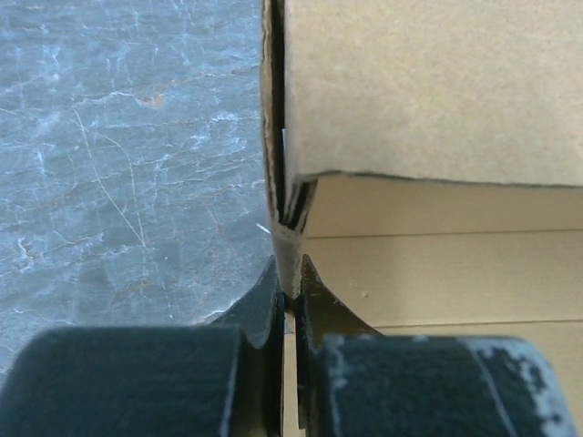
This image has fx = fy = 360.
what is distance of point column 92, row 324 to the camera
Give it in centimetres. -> 21cm
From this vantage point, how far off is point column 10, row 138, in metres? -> 0.25m
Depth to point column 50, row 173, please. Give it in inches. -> 10in
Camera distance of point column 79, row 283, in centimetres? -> 22cm
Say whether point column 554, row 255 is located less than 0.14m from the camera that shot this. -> Nope
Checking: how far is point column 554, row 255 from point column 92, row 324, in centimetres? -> 31cm
